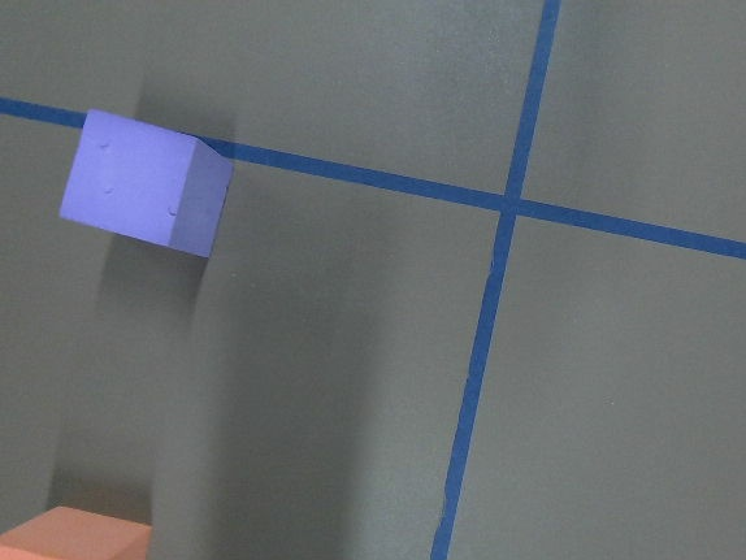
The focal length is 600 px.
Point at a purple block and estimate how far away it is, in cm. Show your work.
Pixel: (148, 182)
Edge pixels: (133, 237), (164, 128)
Size in pixels = √((164 - 133)² + (237 - 128)²) = 113 px
Actual size ≈ 6.0 cm
Distance = focal length × actual size / size in pixels = 600 × 6.0 / 113 = 31.9 cm
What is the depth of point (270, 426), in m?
0.37
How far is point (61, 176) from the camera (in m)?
0.38
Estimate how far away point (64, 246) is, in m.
0.38
